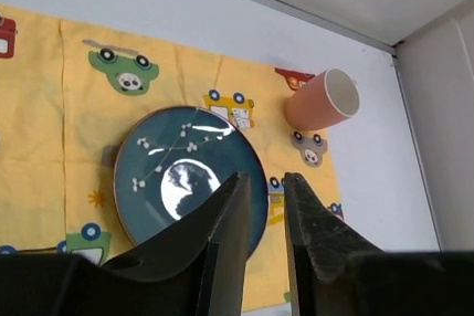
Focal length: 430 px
The blue plate seen at (x=181, y=153) won't move. To reach it, does the yellow cartoon-print placemat seen at (x=37, y=97) go up or down in the image?
Down.

Compared to the yellow cartoon-print placemat seen at (x=37, y=97), is the blue plate seen at (x=181, y=153) more to the left or to the right in this photo?
Right.

